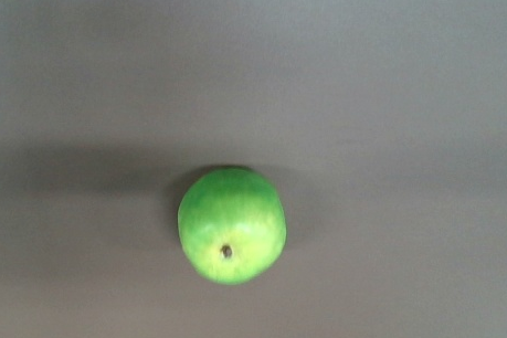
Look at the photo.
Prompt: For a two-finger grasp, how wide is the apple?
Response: 8 centimeters

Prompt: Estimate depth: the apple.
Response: 29 centimeters

